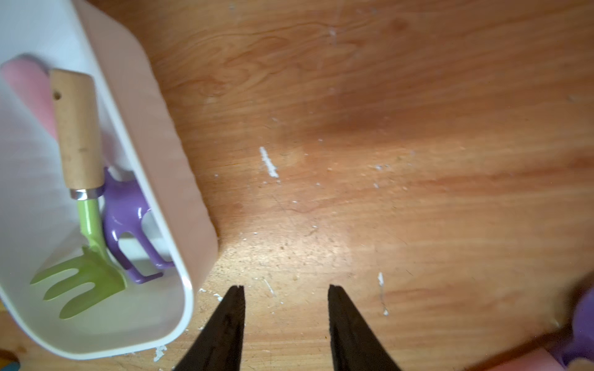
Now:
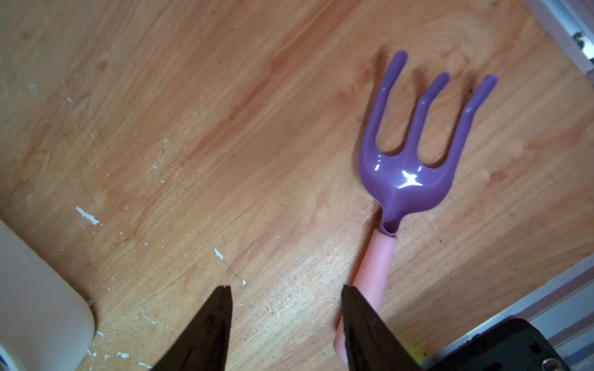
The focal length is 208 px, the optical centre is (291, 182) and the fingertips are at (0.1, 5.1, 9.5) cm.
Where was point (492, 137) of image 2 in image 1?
out of view
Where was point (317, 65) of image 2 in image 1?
out of view
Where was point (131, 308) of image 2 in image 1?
[257, 268]
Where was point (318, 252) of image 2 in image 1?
[471, 331]
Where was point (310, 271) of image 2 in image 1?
[451, 339]
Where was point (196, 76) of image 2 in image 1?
[492, 114]
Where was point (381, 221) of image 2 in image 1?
[559, 349]
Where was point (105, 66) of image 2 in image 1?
[403, 28]
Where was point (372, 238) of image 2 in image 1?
[532, 352]
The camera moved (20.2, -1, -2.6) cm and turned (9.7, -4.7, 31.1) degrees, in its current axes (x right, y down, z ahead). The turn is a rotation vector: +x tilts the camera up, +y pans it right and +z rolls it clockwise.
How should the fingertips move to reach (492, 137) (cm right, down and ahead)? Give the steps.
In image 1: out of view, so can't triangulate
Depth ≈ 15.6 cm
Right of the camera ≈ 15.1 cm
Down from the camera ≈ -3.1 cm
Offset = (right, down, depth) − fingertips = (15.1, -3.1, 15.6) − (0.1, 5.1, 9.5) = (15.0, -8.2, 6.1) cm
Between the fingers? no
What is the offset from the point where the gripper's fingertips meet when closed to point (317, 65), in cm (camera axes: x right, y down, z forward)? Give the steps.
In image 1: out of view, so can't triangulate
Depth ≈ 16.6 cm
Right of the camera ≈ 2.1 cm
Down from the camera ≈ -8.7 cm
Offset = (right, down, depth) − fingertips = (2.1, -8.7, 16.6) − (0.1, 5.1, 9.5) = (2.0, -13.8, 7.1) cm
Between the fingers? no
